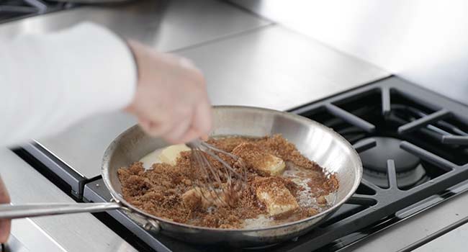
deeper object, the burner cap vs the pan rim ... The burner cap
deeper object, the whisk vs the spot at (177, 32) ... The spot at (177, 32)
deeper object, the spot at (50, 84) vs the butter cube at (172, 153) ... The butter cube at (172, 153)
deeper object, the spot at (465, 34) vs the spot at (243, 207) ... The spot at (465, 34)
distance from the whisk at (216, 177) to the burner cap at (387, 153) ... 0.3 m
